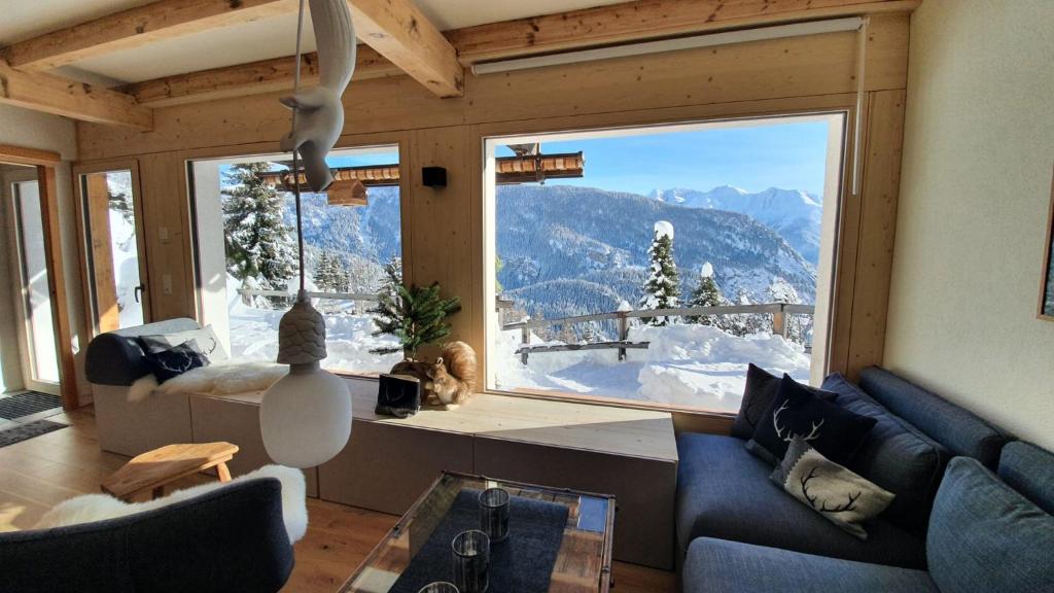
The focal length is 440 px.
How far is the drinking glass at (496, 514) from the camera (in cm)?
152.7
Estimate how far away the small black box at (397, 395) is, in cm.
258.0
